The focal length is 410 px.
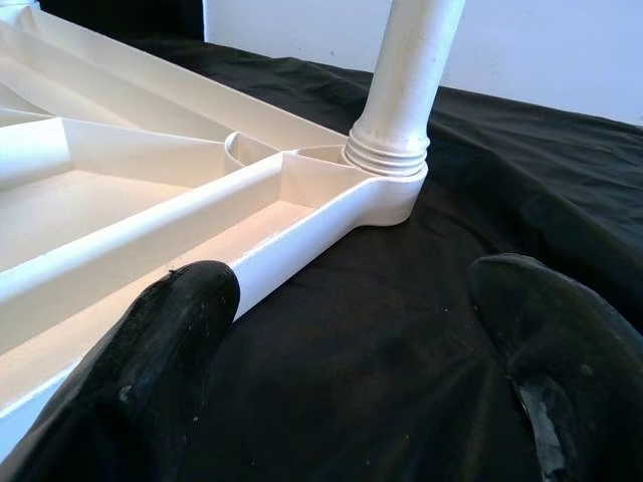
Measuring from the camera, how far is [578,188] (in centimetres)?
33.8

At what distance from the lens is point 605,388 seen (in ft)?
0.199

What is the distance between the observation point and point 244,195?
0.205 metres

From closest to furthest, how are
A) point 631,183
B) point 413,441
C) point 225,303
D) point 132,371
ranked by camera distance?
point 132,371
point 225,303
point 413,441
point 631,183

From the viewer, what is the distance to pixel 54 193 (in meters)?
0.209

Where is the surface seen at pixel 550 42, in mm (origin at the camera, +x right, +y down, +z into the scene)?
(250, -214, 438)

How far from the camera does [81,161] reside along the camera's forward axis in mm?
230

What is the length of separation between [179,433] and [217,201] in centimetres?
13.1

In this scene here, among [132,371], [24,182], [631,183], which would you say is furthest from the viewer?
[631,183]

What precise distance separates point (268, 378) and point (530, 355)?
0.305 ft

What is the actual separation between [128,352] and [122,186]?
18.5 centimetres

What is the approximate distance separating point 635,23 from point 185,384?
55.7 cm

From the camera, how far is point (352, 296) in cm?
18.5

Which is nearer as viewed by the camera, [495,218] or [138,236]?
[138,236]

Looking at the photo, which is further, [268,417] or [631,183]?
[631,183]

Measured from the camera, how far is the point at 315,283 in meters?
0.189

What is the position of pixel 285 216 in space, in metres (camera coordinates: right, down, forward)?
(-0.020, -0.012, 0.223)

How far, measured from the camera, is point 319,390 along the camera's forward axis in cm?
14.0

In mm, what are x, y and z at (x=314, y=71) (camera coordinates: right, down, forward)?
(-8, -191, 463)

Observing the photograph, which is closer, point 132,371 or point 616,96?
point 132,371

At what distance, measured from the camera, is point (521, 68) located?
17.76 inches

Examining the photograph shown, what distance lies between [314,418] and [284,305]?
0.176ft

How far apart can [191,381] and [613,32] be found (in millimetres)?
545
